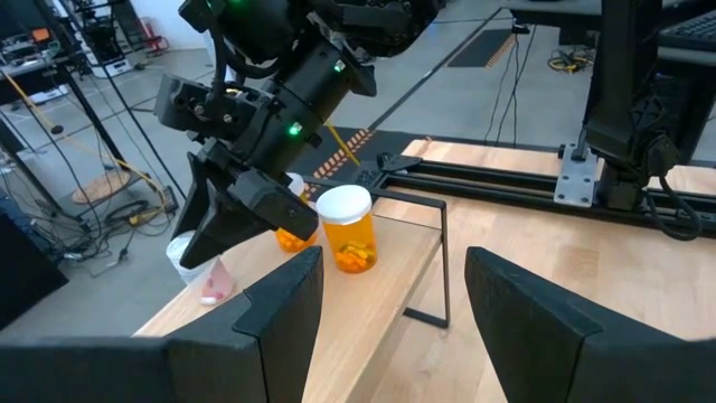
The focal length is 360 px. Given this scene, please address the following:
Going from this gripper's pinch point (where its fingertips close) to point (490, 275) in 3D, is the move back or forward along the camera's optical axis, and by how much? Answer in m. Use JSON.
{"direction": "back", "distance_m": 0.021}

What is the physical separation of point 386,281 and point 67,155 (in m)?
3.669

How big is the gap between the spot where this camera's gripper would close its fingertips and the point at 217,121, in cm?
19.8

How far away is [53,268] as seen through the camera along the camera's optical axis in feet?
6.209

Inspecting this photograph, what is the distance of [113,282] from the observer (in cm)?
187.3

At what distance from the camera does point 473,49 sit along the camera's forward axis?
3.928 metres

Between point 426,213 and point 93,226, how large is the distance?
2.529 m

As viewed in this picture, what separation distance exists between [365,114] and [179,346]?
3.138 metres

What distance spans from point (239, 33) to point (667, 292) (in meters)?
0.510

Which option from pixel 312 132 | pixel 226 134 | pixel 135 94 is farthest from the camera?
pixel 135 94

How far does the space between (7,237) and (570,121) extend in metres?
3.234

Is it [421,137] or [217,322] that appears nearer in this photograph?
[217,322]

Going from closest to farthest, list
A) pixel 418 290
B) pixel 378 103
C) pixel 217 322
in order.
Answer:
1. pixel 217 322
2. pixel 418 290
3. pixel 378 103

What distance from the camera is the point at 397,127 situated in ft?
9.102

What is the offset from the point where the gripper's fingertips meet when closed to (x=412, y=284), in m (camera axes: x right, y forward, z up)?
(0.032, 0.187, -0.046)

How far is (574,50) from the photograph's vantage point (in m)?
3.348

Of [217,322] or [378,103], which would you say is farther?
[378,103]

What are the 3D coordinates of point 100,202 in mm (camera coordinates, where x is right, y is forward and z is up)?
(-1677, 2307, 19)

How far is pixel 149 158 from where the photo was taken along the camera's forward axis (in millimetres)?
2984

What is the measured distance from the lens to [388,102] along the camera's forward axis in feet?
10.454

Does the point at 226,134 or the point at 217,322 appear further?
the point at 226,134

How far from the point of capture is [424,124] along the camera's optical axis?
273.5cm

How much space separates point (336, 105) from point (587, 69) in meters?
3.508

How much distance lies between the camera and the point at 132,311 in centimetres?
168.4

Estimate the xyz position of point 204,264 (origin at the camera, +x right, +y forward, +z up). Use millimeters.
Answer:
(-128, 295, -49)

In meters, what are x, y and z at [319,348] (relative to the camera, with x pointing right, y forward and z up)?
(-0.030, 0.261, -0.104)

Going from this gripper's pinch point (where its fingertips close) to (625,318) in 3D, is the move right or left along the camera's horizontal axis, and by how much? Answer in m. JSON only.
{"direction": "right", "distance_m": 0.037}
